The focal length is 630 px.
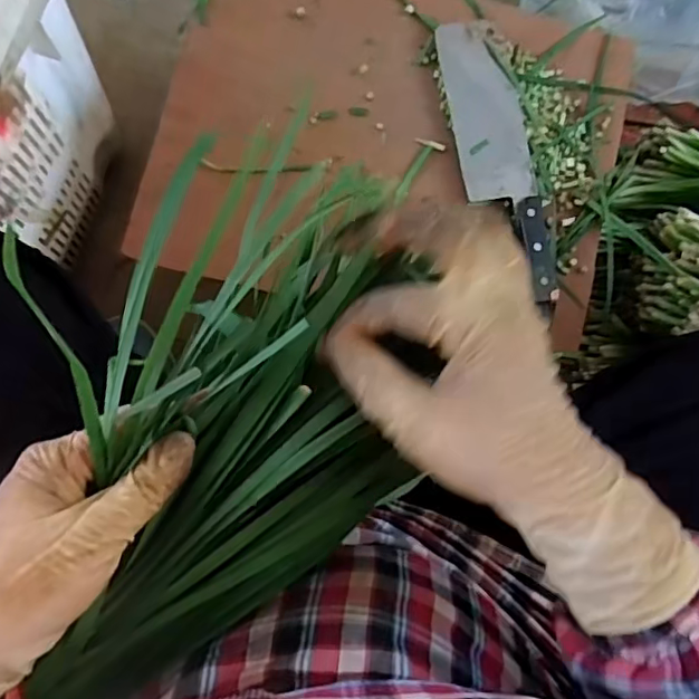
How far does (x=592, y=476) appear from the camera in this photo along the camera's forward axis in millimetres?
251

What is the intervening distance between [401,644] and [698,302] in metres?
0.452

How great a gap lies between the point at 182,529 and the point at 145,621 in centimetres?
4.7

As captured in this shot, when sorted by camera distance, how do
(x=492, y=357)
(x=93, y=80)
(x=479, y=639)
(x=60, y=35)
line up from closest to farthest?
(x=492, y=357)
(x=479, y=639)
(x=60, y=35)
(x=93, y=80)

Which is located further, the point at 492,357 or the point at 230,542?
the point at 230,542

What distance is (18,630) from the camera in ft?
0.760

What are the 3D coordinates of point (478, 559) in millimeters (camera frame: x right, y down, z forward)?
(92, 150, 449)

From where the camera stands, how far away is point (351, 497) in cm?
30.7

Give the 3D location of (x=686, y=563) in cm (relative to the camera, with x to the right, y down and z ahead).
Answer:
(13.5, 8.6, 25.3)

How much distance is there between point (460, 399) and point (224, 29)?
0.501 m

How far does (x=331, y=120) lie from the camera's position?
59.6cm

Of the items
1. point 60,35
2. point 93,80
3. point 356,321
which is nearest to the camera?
point 356,321

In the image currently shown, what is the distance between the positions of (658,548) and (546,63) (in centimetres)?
51.4

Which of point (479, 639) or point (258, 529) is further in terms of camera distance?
point (479, 639)

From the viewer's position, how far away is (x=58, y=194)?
2.149ft

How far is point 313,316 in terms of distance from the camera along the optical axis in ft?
0.909

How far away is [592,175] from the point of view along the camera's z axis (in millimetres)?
609

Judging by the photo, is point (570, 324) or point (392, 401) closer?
point (392, 401)

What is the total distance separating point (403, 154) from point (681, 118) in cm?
51.4

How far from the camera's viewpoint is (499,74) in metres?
0.599

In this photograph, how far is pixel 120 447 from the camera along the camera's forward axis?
10.62 inches

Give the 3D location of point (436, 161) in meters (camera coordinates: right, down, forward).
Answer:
(0.081, -0.176, 0.593)

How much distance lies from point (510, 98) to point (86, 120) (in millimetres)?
438
